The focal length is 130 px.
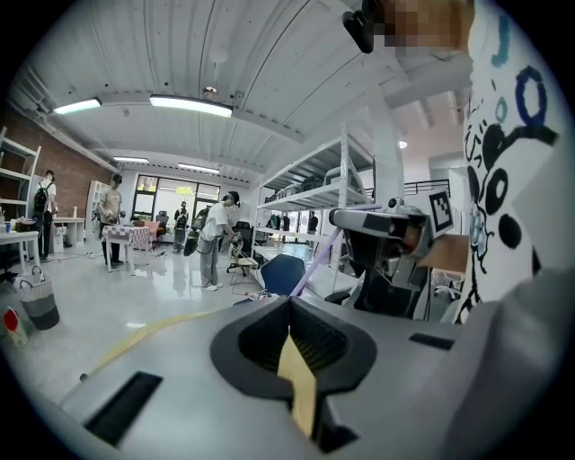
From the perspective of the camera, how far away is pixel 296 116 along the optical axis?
6.318 feet

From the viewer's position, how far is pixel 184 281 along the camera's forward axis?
6.764 feet

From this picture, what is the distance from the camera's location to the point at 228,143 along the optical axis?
285.2 centimetres

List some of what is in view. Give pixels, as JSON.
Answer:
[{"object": "straw", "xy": [315, 263]}]

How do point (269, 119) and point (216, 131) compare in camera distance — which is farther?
point (216, 131)

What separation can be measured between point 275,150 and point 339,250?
3.152m

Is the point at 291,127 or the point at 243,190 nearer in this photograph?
the point at 291,127

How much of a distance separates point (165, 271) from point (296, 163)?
10.462 feet

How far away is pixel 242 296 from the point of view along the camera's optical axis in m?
1.984

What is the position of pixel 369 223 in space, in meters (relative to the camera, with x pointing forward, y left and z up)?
(0.166, -0.111, 0.009)

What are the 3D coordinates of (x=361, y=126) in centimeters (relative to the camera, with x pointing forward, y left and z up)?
(171.8, -120.2, 168.4)

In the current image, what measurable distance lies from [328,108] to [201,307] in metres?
3.477

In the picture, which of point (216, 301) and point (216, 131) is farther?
point (216, 131)

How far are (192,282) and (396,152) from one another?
136.25 inches

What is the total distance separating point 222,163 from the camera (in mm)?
3529

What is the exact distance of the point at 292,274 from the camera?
3.872 ft

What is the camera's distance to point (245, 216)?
550.9cm

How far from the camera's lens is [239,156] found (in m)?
3.525
